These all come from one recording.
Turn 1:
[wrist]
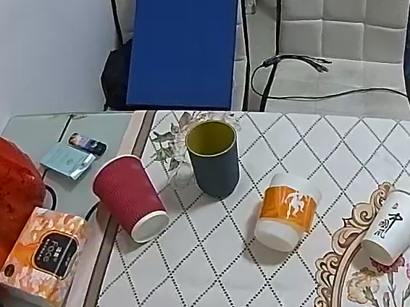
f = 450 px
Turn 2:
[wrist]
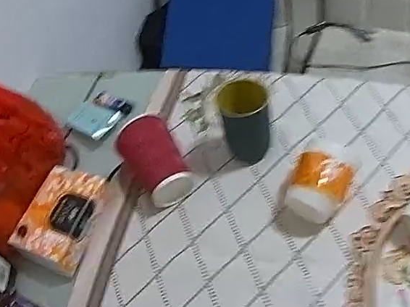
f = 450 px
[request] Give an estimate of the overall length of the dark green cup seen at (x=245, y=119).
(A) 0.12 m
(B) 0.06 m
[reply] (A)
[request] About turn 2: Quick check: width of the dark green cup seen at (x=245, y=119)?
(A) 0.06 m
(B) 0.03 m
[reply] (A)
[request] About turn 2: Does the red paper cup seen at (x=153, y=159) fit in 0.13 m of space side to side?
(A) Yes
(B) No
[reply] (A)
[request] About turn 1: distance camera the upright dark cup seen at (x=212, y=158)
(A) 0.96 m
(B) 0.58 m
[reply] (B)
